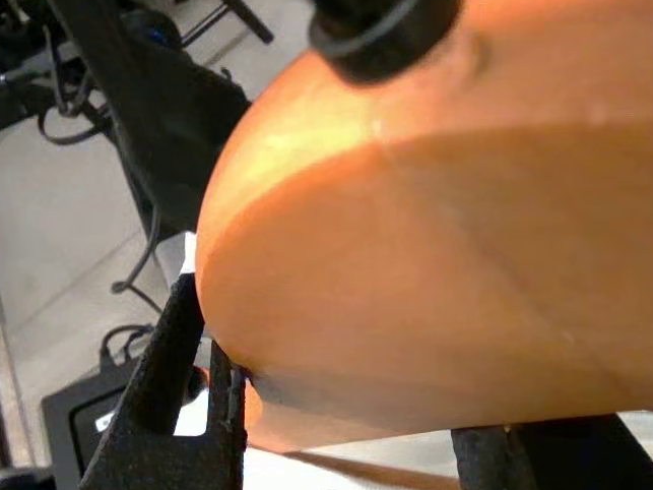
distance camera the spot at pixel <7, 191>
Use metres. 1.57 metres.
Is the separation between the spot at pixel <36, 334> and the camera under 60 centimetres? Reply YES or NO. NO.
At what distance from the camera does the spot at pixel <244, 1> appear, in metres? 1.56 metres.
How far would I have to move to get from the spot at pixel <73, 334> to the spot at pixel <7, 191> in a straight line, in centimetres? 50 centimetres.
